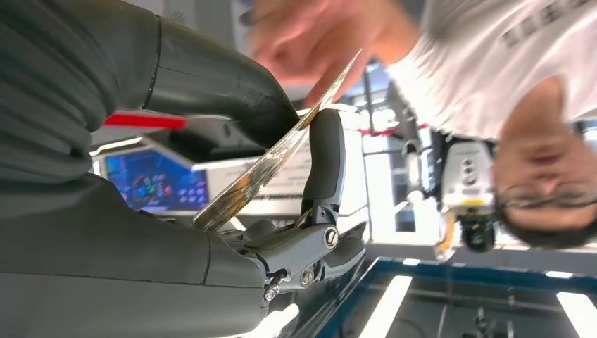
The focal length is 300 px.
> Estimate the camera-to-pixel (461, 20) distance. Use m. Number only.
0.568
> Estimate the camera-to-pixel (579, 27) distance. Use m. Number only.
0.524
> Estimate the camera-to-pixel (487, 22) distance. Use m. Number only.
0.550
